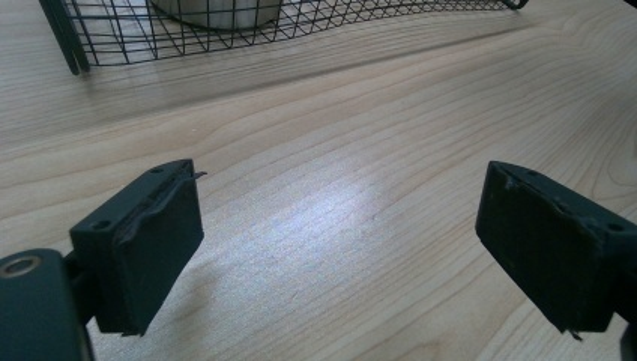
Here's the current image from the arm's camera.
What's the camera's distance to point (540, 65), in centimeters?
26.6 centimeters.
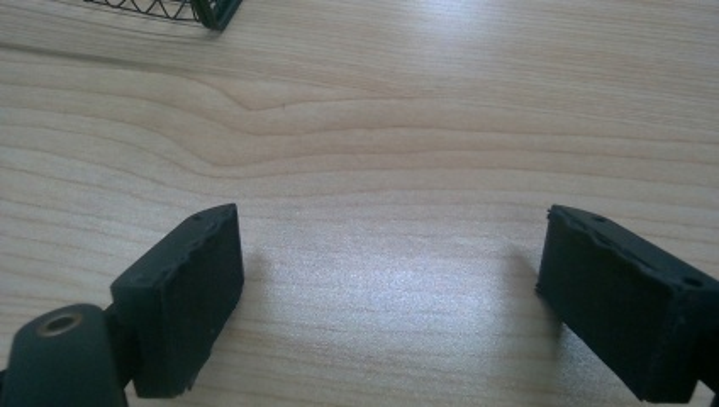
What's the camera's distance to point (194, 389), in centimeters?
9.1 centimeters.
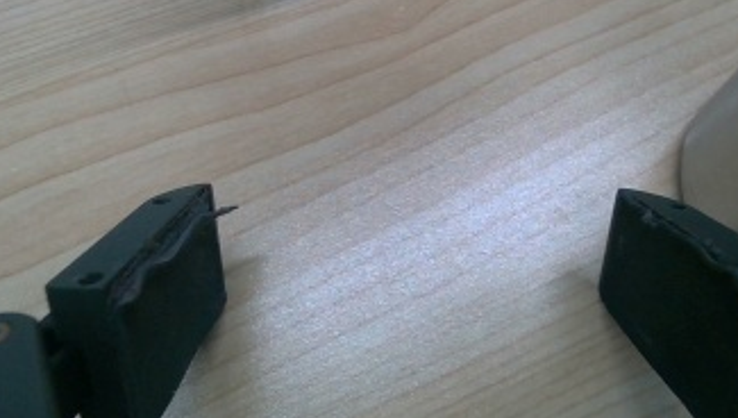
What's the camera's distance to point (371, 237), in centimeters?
10.9 centimeters.
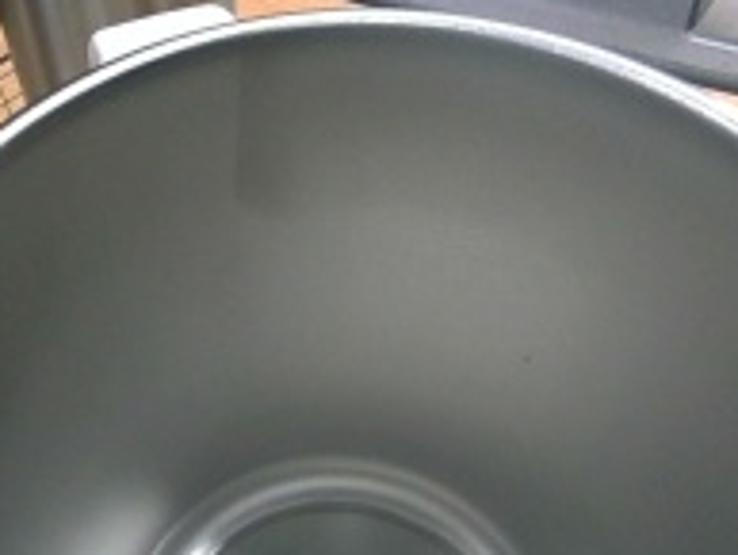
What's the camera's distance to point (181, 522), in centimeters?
11.0 centimeters.
